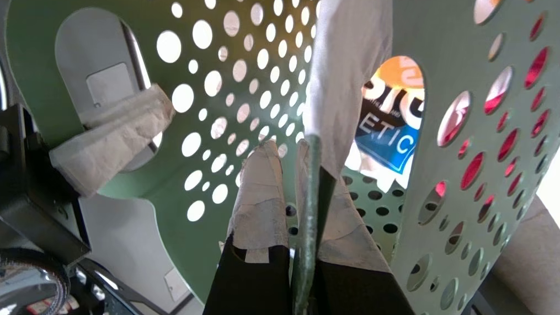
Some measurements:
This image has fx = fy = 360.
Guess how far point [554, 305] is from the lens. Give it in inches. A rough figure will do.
21
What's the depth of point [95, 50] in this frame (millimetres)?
802
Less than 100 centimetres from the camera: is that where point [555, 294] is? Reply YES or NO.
YES
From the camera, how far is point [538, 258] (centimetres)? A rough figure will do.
52
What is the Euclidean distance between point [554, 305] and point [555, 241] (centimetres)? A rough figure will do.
12
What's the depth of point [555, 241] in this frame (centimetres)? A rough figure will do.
49
